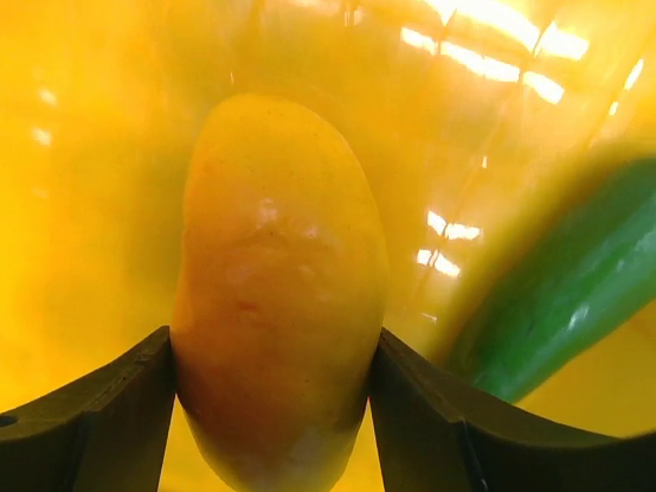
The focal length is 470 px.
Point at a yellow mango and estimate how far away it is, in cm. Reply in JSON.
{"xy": [281, 295], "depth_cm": 10.5}
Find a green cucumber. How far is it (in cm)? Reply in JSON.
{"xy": [586, 278], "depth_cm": 12.0}
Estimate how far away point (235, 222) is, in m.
0.103
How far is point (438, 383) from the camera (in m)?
0.096
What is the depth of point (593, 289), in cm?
12.0
